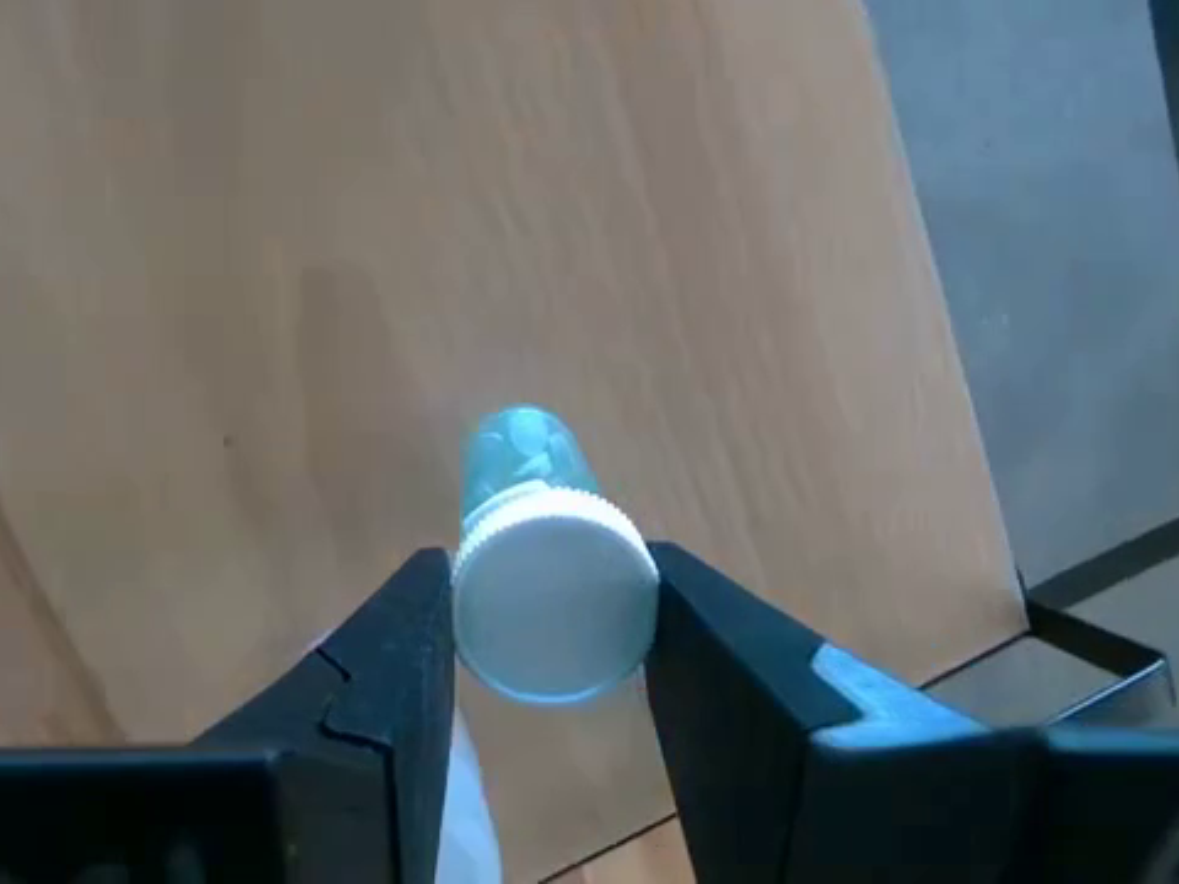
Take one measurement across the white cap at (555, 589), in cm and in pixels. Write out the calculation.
Real size ~ 2.6 cm
Edge pixels: (555, 489), (555, 703)
Size in pixels = 703 - 489 = 214 px
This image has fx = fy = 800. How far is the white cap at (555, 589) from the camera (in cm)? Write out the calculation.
Depth = focal length * real size / size in pixels = 800 * 2.6 / 214 = 9.7 cm
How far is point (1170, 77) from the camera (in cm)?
131.9
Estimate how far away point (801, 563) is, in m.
0.179
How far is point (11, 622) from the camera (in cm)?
29.0
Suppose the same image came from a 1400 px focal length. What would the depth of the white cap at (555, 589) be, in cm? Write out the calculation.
Depth = focal length * real size / size in pixels = 1400 * 2.6 / 214 = 17.0 cm
